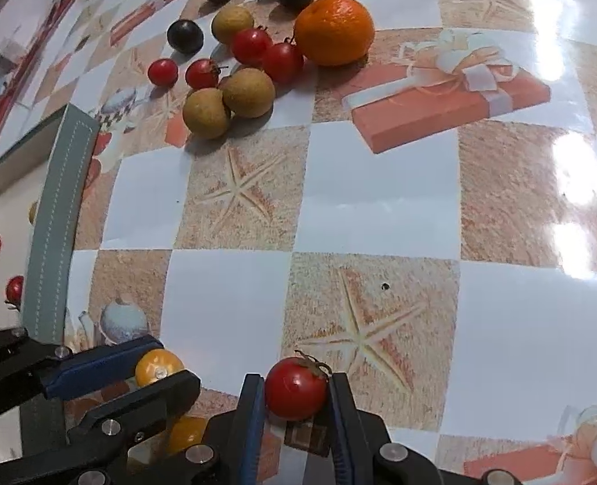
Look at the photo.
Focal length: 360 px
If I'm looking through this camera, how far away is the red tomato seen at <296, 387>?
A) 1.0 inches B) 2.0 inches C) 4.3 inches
C
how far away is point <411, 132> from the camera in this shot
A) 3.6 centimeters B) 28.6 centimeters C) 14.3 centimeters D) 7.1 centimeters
C
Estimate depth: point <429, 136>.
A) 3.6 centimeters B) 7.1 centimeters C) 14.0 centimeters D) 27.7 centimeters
C
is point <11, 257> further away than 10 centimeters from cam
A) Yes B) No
A
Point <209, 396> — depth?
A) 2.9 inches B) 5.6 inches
B
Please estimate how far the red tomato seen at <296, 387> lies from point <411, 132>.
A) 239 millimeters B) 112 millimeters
B
